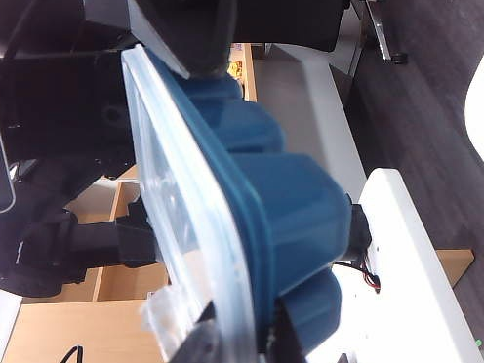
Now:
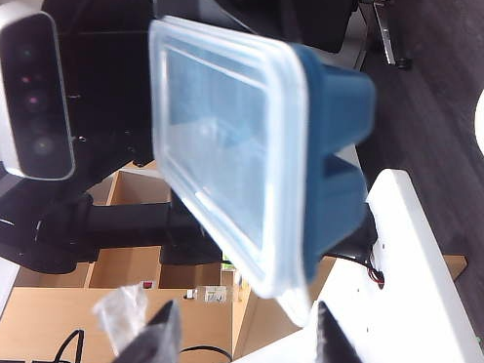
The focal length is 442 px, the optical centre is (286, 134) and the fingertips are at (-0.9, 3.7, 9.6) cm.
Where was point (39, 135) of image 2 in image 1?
out of view
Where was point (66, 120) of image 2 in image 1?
[3, 153]
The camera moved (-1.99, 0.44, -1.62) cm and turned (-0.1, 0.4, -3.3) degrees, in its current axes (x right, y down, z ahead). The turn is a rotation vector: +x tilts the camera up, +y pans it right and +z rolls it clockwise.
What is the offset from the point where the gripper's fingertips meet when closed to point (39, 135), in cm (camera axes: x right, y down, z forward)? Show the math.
In image 1: out of view, so can't triangulate
Depth by eye: about 18.9 cm
Right of the camera = (x - centre x) * depth / focal length = (39 - 286) * 18.9 / 442 = -10.6 cm
Down from the camera = (y - centre y) * depth / focal length = (135 - 134) * 18.9 / 442 = 0.0 cm
Offset = (right, down, depth) - fingertips = (-10.6, 0.0, 18.9) - (-0.9, 3.7, 9.6) = (-9.7, -3.7, 9.3) cm
Between the fingers? no
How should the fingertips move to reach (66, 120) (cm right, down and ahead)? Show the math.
In image 1: (3, 153)
Lens distortion: small
With the camera's turn undone = (3, 153) rotated by (0.1, -0.4, 3.3) degrees = (-2, 136)
Shift in x = -2 - 66 = -68 px
Pixels from centre = -2 - 286 = -288 px
Depth = (focal length * move right - pixels from centre * move ahead) / shift = (442 * (-1.99) - (-288) * (-1.62)) / (-68) = (-879.58 - 466.56) / (-68) = -1346.14 / (-68) = 19.8 cm
Right of the camera = (x - centre x) * depth / focal length = (66 - 286) * 19.8 / 442 = -9.9 cm
Down from the camera = (y - centre y) * depth / focal length = (120 - 134) * 19.8 / 442 = -0.6 cm
Offset = (right, down, depth) - fingertips = (-9.9, -0.6, 19.8) - (-0.9, 3.7, 9.6) = (-9.0, -4.3, 10.2) cm
Between the fingers? no
